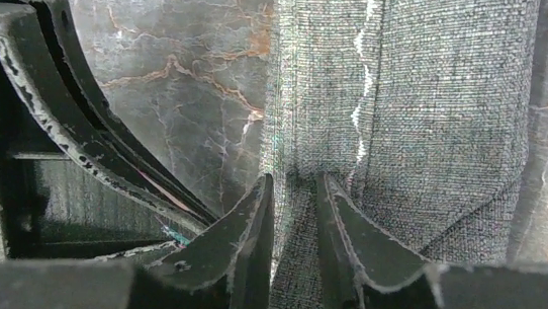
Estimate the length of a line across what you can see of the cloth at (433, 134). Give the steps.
Real size ≈ 8.7 cm
Opposite edges: (265, 127), (525, 139)
Size in the image = √((525 − 265)² + (139 − 127)²) = 260 px
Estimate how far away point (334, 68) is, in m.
0.143
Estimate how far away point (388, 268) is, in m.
0.074
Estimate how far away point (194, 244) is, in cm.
8.9
